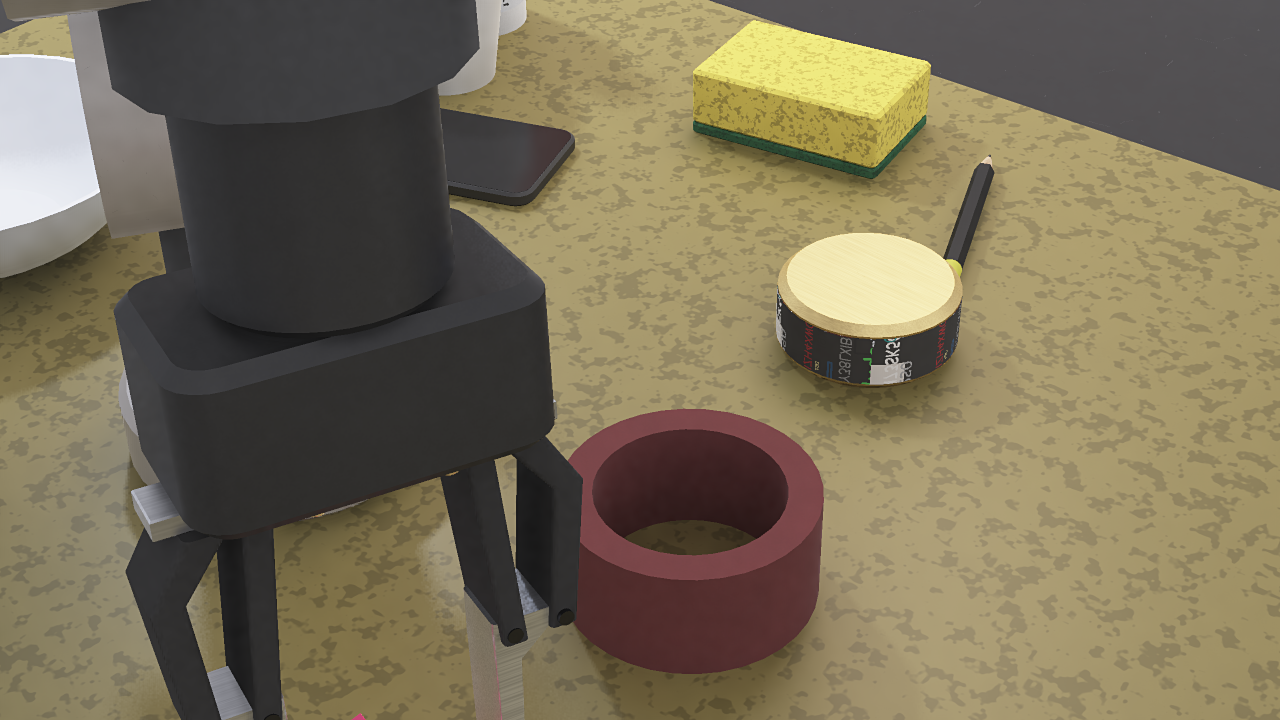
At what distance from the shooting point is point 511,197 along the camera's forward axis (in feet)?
3.282

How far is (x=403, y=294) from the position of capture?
0.428 m

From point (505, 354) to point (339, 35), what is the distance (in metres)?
0.095

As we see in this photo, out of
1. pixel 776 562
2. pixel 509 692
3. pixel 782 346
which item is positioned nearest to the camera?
pixel 509 692

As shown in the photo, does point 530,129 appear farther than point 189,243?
Yes

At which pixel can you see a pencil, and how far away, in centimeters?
(969, 215), 97.2 centimeters

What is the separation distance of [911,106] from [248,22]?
0.702m

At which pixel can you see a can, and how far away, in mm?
(868, 310), 861 mm

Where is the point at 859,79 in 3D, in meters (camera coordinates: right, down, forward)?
(0.118, -0.151, 1.033)

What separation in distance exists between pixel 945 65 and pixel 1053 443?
7.715 ft

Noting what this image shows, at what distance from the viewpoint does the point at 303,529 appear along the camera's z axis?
798 mm

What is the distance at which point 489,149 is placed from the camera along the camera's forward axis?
1037 millimetres

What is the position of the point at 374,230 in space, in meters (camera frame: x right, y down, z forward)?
(-0.058, -0.028, 0.416)

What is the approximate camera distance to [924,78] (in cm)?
104.5

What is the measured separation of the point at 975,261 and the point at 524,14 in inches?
14.38

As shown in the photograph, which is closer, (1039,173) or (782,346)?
(782,346)

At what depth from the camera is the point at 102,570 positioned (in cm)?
77.9

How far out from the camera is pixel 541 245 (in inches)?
38.33

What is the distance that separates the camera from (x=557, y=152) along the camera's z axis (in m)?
1.034
